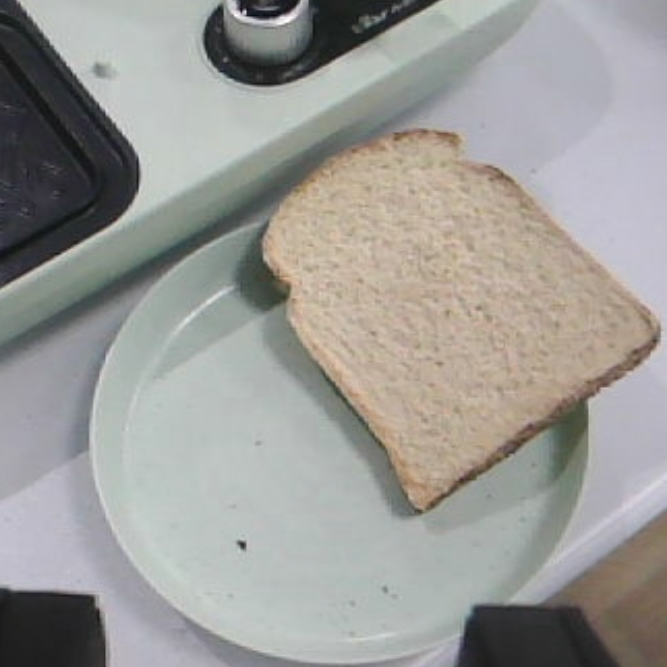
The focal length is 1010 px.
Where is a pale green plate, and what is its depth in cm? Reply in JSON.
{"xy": [255, 502], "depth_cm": 38.2}
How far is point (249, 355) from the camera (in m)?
0.407
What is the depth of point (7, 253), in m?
0.366
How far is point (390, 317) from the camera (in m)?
0.388
